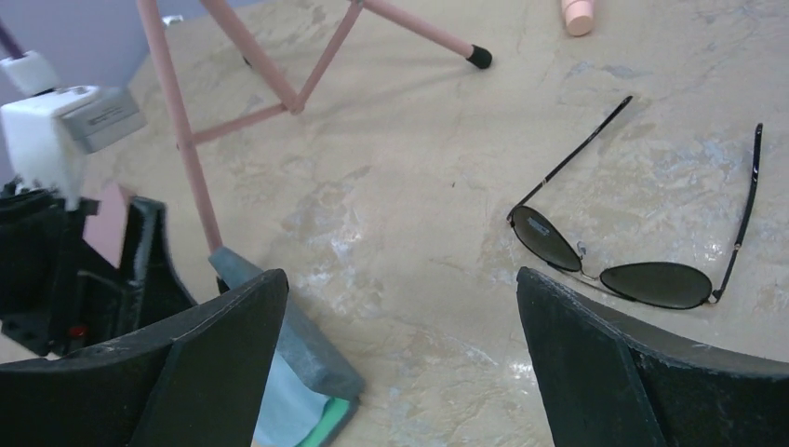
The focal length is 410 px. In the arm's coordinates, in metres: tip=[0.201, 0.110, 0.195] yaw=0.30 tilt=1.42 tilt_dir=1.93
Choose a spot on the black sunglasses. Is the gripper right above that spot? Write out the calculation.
Black sunglasses: pixel (614, 270)
Spot straight below the gripper: (489, 398)
Offset right in the picture ≈ 0.104 m
Offset up in the picture ≈ 0.078 m
Picture right, in the arm's axes = (cos(yaw), sin(yaw)) = (cos(0.30), sin(0.30)) = (0.955, 0.296)
Picture up, in the arm's axes = (-sin(yaw), cos(yaw)) = (-0.296, 0.955)
Move = offset right × picture right + offset up × picture up = 0.104 × (0.955, 0.296) + 0.078 × (-0.296, 0.955) = (0.076, 0.105) m
Goal = tip + move = (0.201, 0.110) + (0.076, 0.105) = (0.277, 0.215) m
Distance to move = √(0.076² + 0.105²) = 0.130 m
Lined up (within 0.02 m)? 0.130 ≥ 0.02, so no
